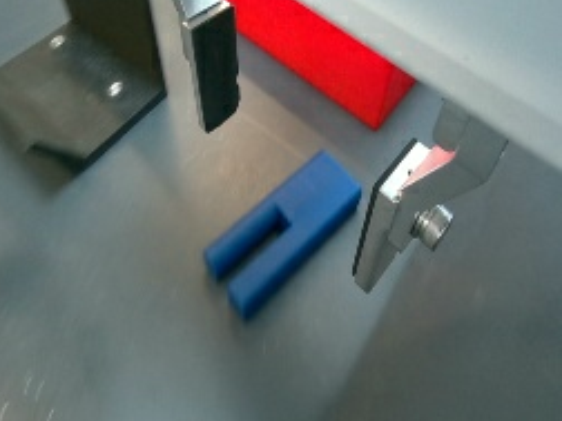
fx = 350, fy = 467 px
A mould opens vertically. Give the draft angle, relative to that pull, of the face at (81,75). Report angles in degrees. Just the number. 89
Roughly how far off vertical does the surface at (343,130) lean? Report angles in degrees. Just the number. 90
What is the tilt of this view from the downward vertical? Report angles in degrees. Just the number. 40
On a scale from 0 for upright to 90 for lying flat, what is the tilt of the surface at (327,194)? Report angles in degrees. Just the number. 89
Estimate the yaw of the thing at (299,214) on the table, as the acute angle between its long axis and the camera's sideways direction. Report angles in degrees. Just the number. 42
